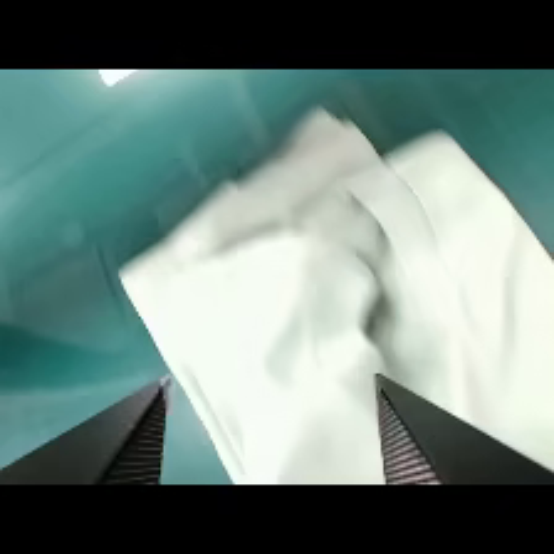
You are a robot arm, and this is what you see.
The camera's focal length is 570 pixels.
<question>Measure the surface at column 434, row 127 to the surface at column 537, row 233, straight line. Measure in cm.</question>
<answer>8.7 centimetres</answer>
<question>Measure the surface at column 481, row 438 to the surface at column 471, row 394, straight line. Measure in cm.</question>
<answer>18.7 centimetres</answer>
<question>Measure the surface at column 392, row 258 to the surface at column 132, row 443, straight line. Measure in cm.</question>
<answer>22.9 centimetres</answer>
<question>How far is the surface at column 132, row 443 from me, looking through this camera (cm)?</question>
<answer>13.1 centimetres</answer>
